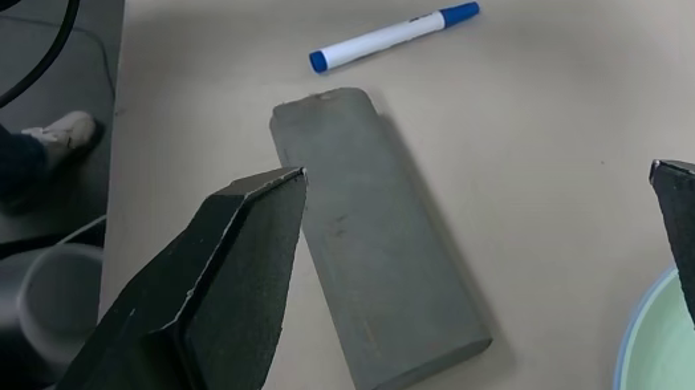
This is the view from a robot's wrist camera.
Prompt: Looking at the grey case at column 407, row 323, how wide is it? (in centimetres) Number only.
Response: 5.8

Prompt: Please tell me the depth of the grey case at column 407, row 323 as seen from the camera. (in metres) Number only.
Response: 0.224

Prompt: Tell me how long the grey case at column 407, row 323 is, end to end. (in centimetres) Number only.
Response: 15.8

